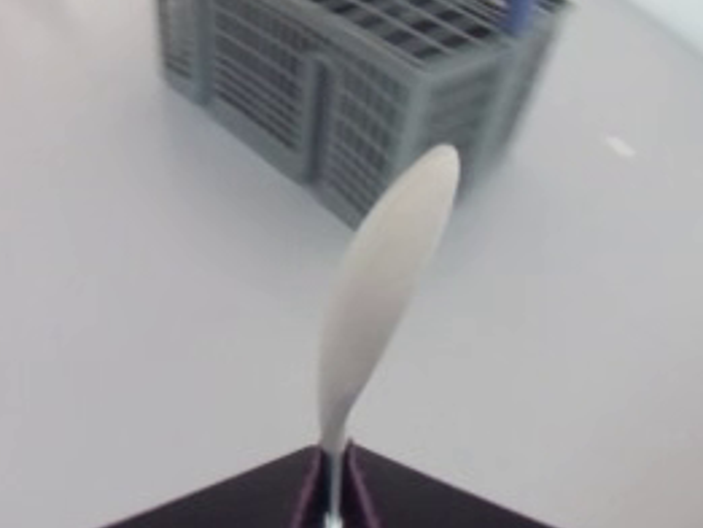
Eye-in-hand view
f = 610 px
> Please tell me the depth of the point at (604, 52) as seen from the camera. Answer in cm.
53.2cm.
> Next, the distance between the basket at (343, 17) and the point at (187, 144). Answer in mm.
I get 150mm.
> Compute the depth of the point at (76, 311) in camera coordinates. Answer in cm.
28.6cm.
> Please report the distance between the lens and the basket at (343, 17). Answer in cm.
Somewhere near 26.3cm.
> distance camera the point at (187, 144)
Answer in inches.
I'd estimate 14.6in.
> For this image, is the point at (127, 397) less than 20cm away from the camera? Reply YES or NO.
NO
